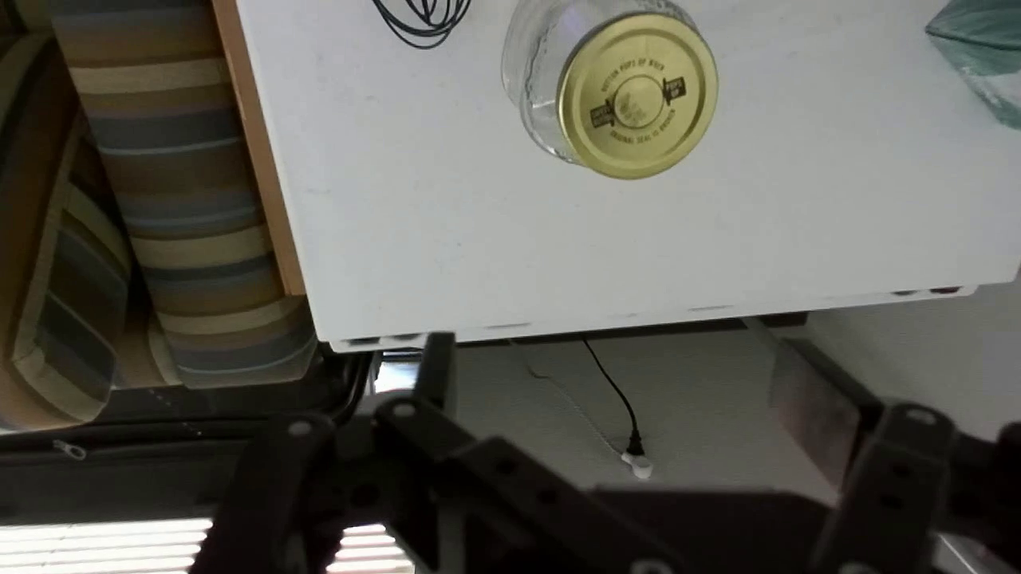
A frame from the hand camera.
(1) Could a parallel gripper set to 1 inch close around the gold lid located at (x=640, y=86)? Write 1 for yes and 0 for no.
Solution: 0
